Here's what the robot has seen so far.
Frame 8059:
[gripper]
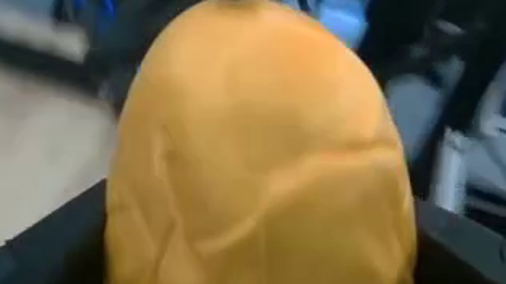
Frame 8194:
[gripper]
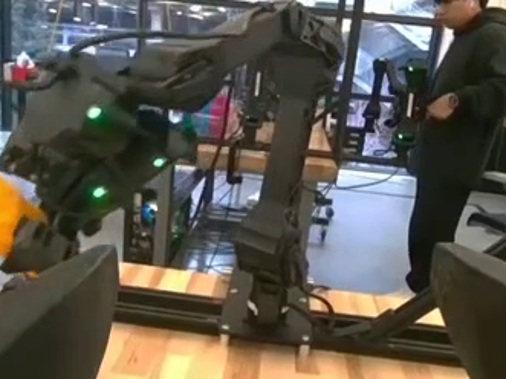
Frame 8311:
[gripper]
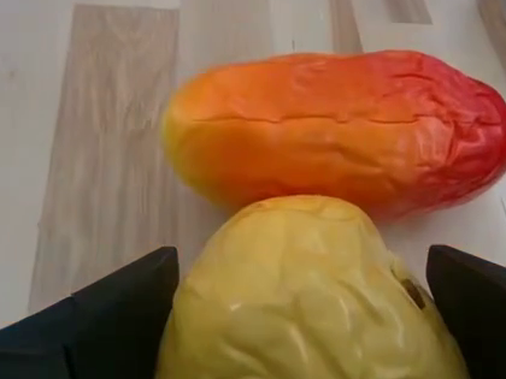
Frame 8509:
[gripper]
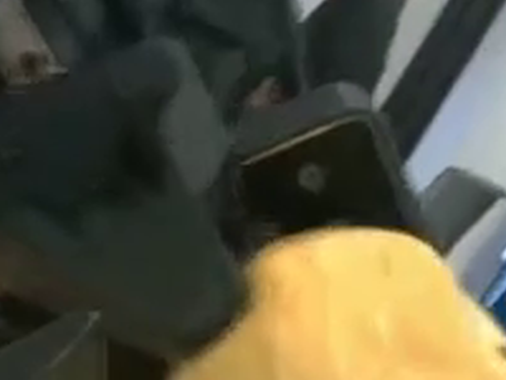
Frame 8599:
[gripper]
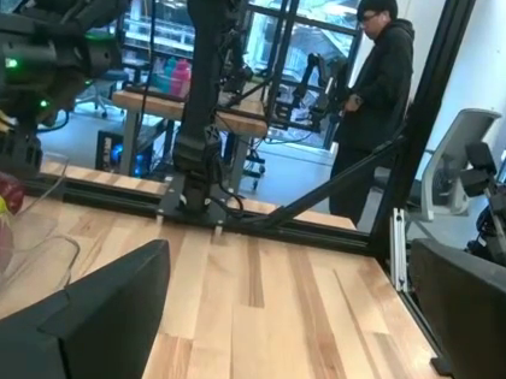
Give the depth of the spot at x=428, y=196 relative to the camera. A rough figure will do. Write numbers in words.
Two hundred twenty-four centimetres.
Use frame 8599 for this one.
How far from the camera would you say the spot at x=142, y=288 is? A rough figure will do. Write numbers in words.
Nine centimetres.
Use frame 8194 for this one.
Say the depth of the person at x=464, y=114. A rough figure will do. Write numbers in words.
One hundred eighty-four centimetres.
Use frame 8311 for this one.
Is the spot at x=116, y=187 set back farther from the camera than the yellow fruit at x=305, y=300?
Yes.
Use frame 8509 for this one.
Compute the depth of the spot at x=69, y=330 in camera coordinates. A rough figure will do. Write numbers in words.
Ten centimetres.
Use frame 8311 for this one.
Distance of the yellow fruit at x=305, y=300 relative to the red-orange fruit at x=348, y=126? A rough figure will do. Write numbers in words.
Five centimetres.
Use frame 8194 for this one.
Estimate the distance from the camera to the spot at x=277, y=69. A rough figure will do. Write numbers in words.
Sixty-one centimetres.
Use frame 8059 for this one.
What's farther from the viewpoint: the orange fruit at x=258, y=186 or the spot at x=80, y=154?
The spot at x=80, y=154.
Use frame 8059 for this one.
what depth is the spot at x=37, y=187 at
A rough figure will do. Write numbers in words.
Forty-eight centimetres.
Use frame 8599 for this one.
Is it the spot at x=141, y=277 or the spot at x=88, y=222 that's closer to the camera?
The spot at x=141, y=277.
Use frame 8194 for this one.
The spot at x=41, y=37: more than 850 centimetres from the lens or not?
No.
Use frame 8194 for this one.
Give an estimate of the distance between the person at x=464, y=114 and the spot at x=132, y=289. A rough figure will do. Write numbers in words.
One hundred fifty-two centimetres.
